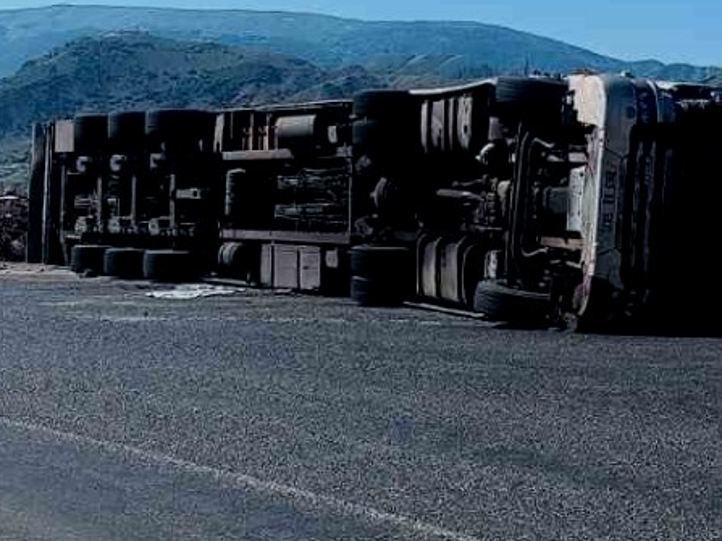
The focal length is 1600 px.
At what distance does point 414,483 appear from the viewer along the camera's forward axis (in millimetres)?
7822

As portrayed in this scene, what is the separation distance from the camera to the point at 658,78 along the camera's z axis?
1626 cm

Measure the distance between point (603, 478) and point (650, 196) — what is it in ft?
24.5

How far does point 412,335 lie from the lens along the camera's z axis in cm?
1485

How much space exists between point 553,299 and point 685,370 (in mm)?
3549

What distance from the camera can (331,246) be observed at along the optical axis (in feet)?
63.7

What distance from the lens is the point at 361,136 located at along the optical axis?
1840 centimetres

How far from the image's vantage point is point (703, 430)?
9.11 m

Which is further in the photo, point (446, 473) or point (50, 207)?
point (50, 207)

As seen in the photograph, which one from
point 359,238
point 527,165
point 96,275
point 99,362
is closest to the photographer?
point 99,362

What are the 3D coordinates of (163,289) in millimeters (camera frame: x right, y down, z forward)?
(-2605, 250, 21480)

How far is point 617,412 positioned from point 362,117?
9.11 meters

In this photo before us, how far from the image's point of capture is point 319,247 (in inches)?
773

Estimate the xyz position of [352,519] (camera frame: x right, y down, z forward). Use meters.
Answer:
(-0.03, 1.09, 7.10)

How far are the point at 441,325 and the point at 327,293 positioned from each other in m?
4.07

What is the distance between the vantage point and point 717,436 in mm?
8883

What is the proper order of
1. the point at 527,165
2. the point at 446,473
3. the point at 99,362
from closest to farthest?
1. the point at 446,473
2. the point at 99,362
3. the point at 527,165

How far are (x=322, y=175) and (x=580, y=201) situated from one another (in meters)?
5.48

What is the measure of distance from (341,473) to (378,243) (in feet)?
34.9

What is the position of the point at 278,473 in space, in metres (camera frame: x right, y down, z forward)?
(-0.41, 1.02, 8.16)

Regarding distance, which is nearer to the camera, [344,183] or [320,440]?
[320,440]

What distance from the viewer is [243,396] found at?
35.7 feet

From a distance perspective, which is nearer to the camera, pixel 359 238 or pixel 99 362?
pixel 99 362
